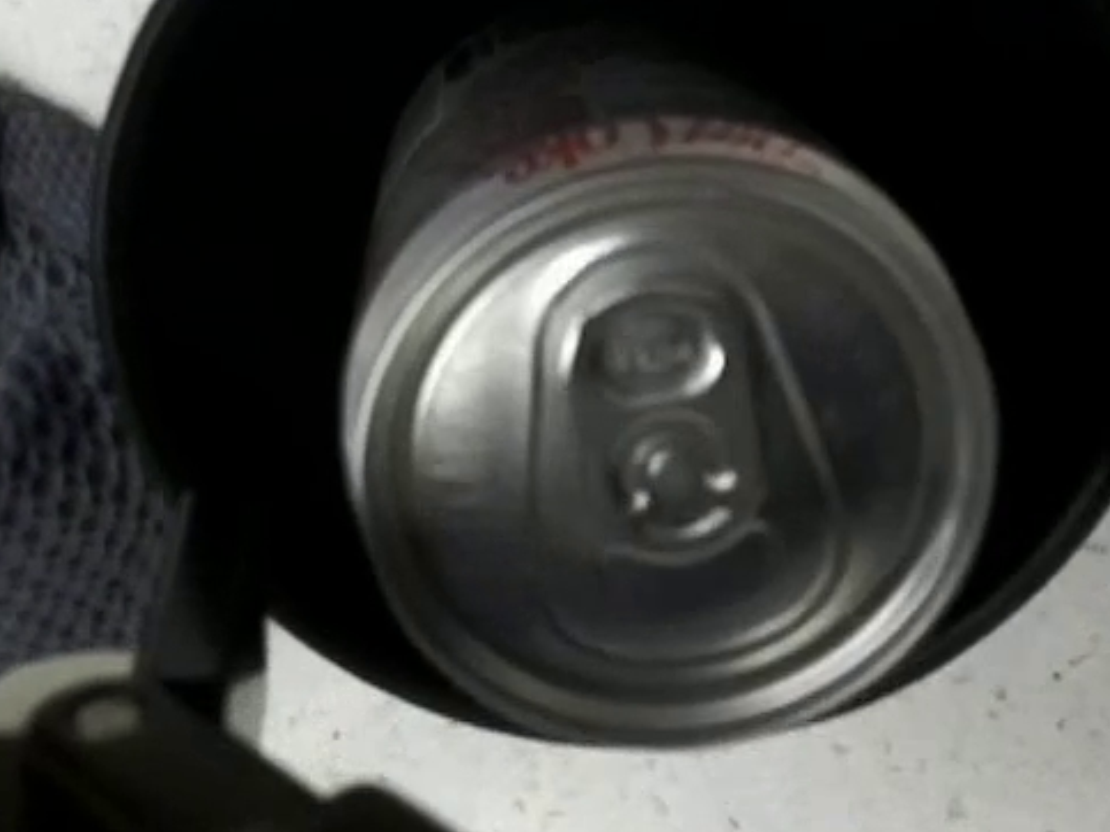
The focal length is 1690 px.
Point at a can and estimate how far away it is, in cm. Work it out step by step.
Location: (665, 364)
Edges: (352, 336), (995, 461)
Apparent size = √((995 - 352)² + (461 - 336)²) = 655 px
True size ≈ 5.5 cm
Distance from the camera = focal length × true size / apparent size = 1690 × 5.5 / 655 = 14.2 cm
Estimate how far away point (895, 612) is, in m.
0.147
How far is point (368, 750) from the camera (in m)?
0.283
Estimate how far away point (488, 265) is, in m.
0.137
